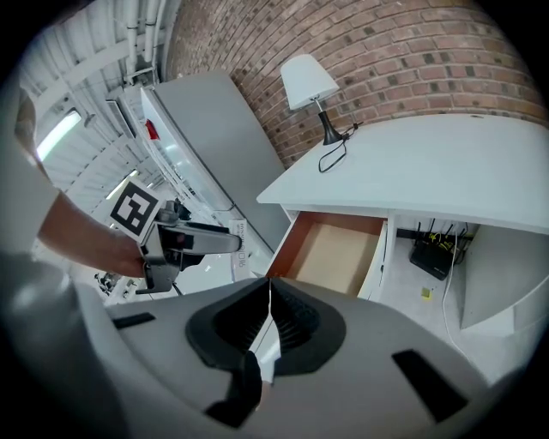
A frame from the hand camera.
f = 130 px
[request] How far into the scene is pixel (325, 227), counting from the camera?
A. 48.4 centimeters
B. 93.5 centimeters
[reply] A
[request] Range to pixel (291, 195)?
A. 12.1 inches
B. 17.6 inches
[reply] A
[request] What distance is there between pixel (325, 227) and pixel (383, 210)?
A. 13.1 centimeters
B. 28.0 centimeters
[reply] B
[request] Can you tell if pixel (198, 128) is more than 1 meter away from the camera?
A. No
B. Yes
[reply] A
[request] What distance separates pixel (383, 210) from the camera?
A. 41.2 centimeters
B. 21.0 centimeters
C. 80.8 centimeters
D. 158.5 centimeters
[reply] B
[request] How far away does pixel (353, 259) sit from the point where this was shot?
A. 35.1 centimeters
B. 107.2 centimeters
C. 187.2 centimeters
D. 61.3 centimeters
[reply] A
